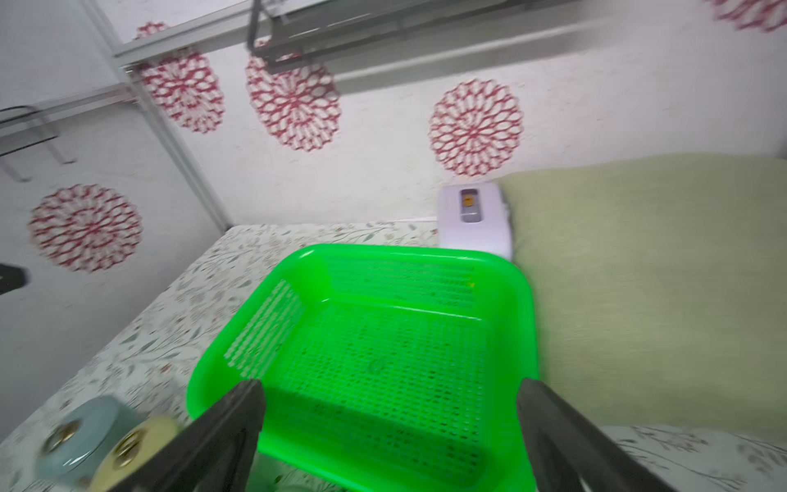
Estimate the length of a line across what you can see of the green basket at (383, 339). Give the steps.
Real size ≈ 38.1 cm
Opposite edges: (198, 362), (538, 374)
Apparent size = sqrt((538 - 198)^2 + (374 - 362)^2) = 340 px
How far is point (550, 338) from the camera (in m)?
0.278
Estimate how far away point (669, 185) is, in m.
0.348
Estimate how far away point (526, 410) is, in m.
0.090
